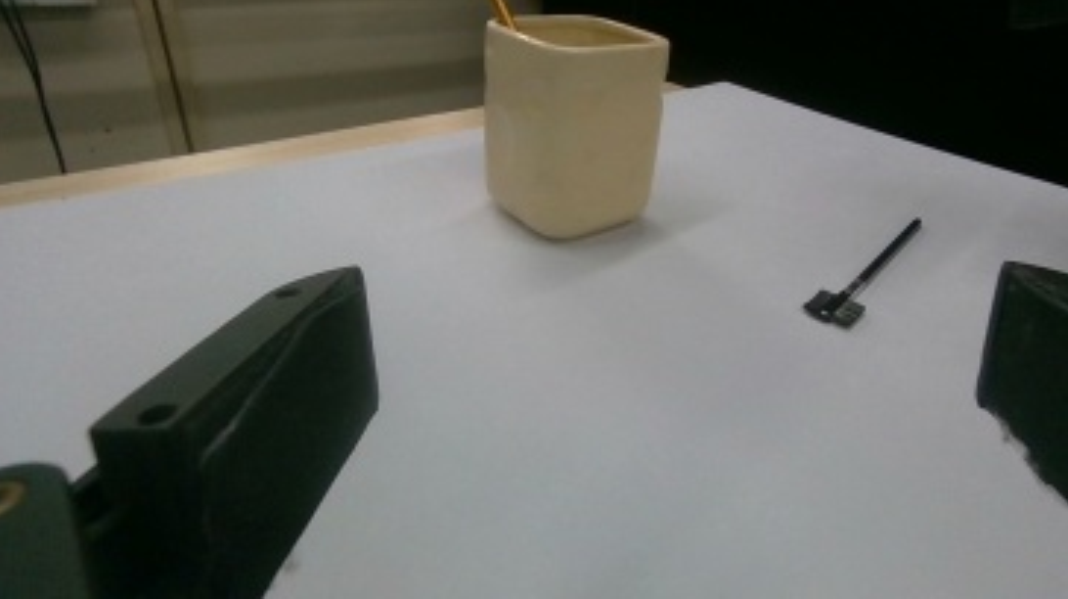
Measured in 3D, the distance from the brush at pixel (869,274) to the cup at pixel (573,118) is 188 millimeters.
The span of the cup from edge to edge is 98 millimeters.
